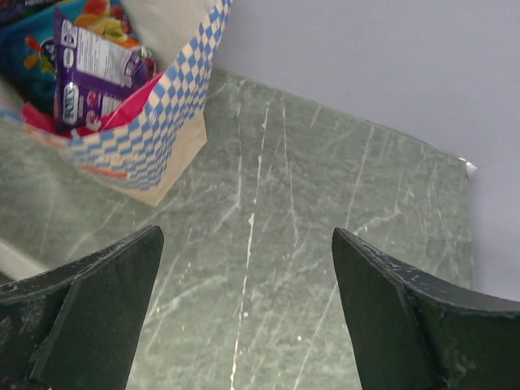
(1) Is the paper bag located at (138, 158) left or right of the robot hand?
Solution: left
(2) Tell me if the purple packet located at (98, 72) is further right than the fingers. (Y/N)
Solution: N
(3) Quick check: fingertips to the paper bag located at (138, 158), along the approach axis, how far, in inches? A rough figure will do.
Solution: 6 inches
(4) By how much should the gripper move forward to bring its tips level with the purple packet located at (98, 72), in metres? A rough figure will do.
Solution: 0.27 metres
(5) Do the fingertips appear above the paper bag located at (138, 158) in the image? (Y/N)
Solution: N
